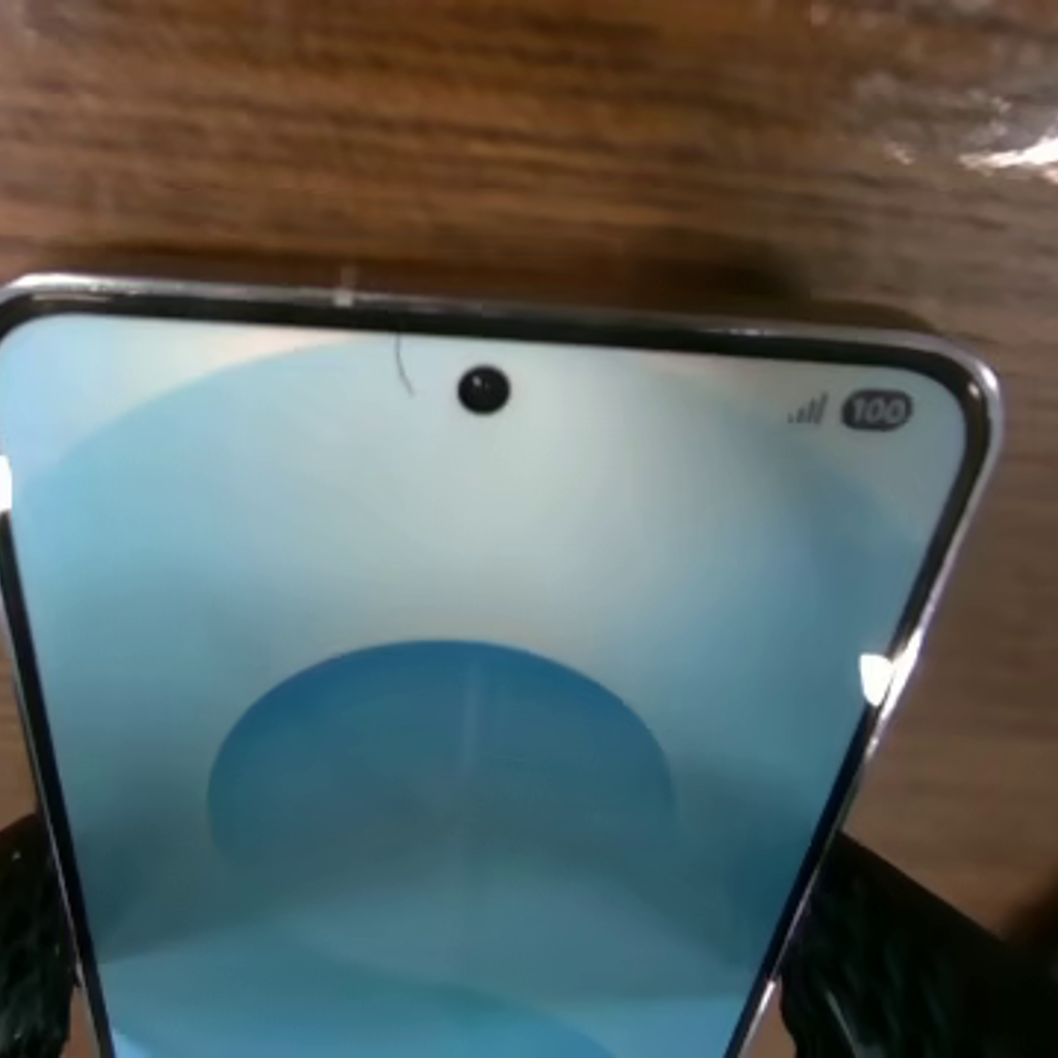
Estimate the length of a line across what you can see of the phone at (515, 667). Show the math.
Real span ≈ 7.2 cm
Edges: (16, 667), (909, 667)
Apparent span = 909 − 16 = 893 px
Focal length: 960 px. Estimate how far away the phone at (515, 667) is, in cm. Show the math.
Distance = focal length × real span / apparent span = 960 × 7.2 / 893 = 7.7 cm
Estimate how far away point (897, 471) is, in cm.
6.7
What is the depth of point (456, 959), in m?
0.10
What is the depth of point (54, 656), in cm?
7.6
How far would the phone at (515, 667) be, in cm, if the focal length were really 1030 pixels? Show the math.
Distance = focal length × real span / apparent span = 1030 × 7.2 / 893 = 8.3 cm
